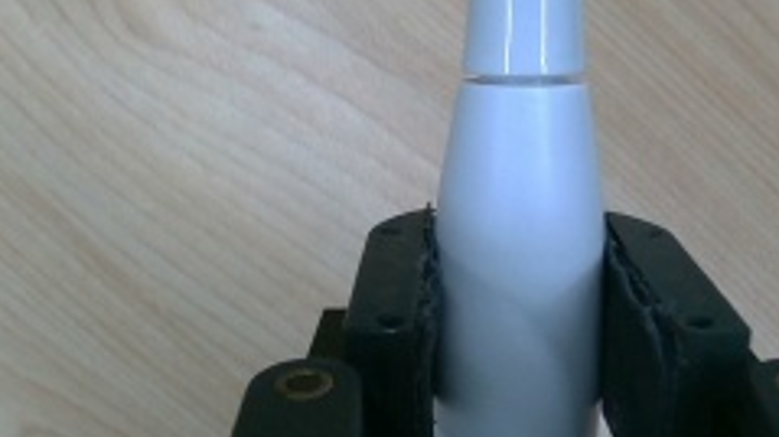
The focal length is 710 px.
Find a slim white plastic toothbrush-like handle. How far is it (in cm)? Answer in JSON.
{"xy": [516, 161], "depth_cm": 8.7}
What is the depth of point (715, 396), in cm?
7.3
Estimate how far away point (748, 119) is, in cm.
20.2
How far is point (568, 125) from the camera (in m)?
0.088
